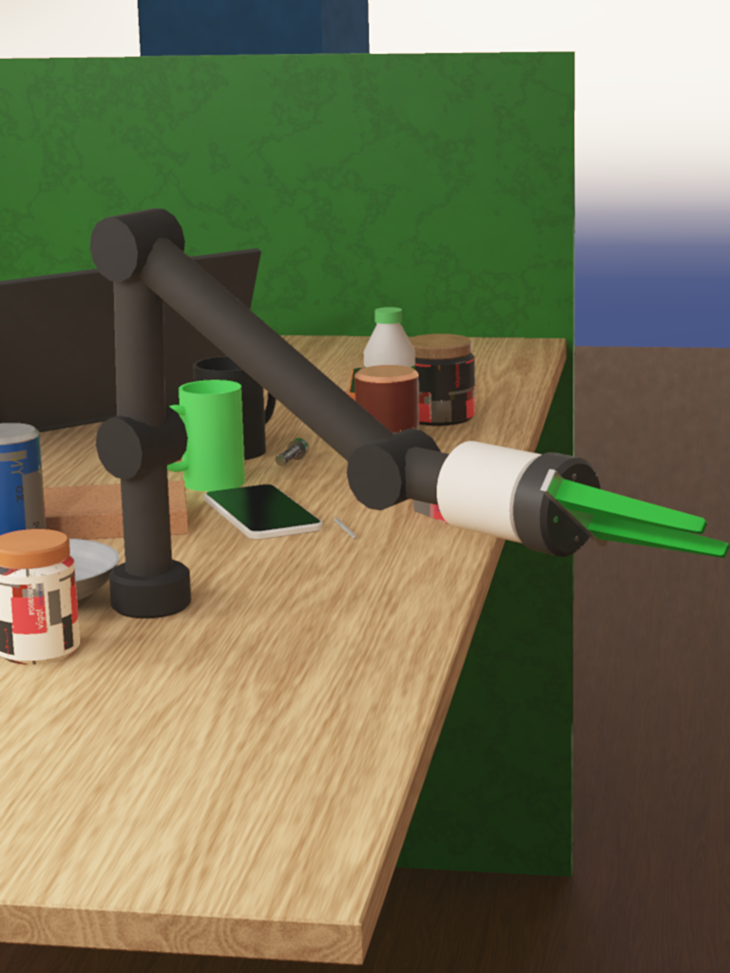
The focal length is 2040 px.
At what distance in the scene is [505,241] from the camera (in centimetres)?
280.8

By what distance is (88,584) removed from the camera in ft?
5.83

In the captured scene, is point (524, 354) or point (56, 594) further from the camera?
point (524, 354)

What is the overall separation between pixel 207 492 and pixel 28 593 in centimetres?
48.5

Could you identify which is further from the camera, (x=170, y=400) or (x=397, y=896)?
(x=397, y=896)

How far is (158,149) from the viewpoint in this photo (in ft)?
9.36

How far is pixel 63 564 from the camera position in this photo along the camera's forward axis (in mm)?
1658

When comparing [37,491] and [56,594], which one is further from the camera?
[37,491]

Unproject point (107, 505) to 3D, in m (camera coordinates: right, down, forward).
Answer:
(-0.253, 0.019, 2.011)

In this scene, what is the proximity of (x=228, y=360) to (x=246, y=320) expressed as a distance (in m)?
0.64

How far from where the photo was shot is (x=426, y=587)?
182.8 cm

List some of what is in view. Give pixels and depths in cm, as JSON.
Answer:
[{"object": "bolt", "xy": [294, 451], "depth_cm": 223.3}, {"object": "phone", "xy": [262, 511], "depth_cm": 203.9}]

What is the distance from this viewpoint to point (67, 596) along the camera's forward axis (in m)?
1.66

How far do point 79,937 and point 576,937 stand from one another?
1717mm

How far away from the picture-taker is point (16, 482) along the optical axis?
1.90 metres

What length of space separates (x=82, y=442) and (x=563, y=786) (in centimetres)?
103.6

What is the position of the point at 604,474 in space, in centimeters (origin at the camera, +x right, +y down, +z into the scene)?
(60.4, -3.0, 515.9)

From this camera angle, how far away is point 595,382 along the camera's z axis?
20.103 ft
